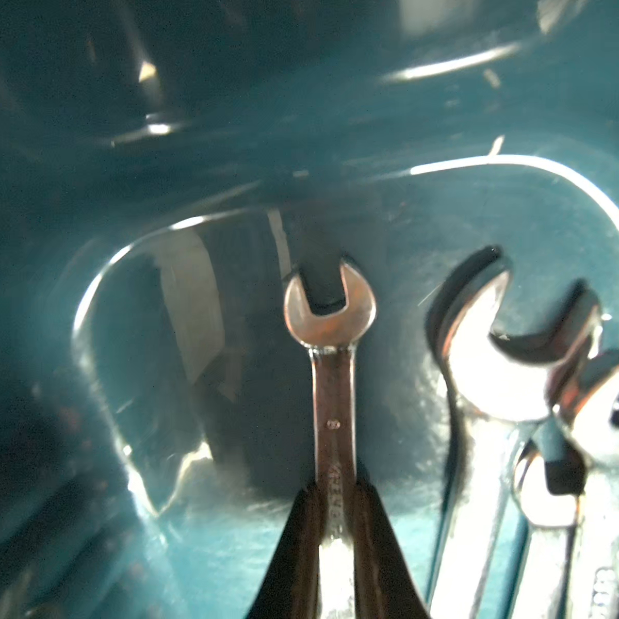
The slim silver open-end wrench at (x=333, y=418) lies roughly 2.8 centimeters from the fingertips.
